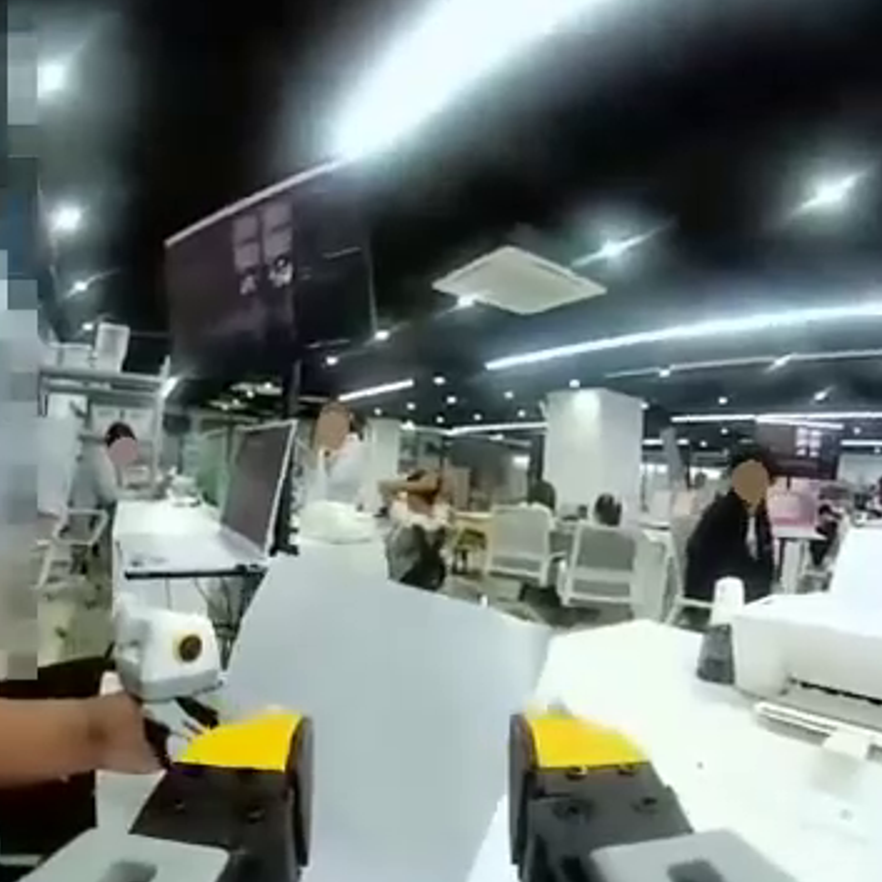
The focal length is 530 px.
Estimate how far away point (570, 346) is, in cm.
486.6
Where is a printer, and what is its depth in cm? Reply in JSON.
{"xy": [833, 663], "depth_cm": 55.5}
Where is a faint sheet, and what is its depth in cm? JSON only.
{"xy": [411, 680], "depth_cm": 29.9}
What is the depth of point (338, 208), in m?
0.80
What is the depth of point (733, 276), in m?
3.11
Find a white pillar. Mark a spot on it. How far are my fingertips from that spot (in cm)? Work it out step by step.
Where the fingertips would meet: pixel (453, 697), depth ~ 12.8 cm
White pillar: pixel (593, 426), depth ~ 551.3 cm
Forward = object depth - fingertip depth = 551.3 - 12.8 = 538.5 cm
Right of the fingertips ~ 200.5 cm
Down from the fingertips ~ -68.1 cm
Distance = sqrt(forward**2 + right**2 + down**2) = sqrt(538.5**2 + 200.5**2 + (-68.1)**2) = 578.6 cm
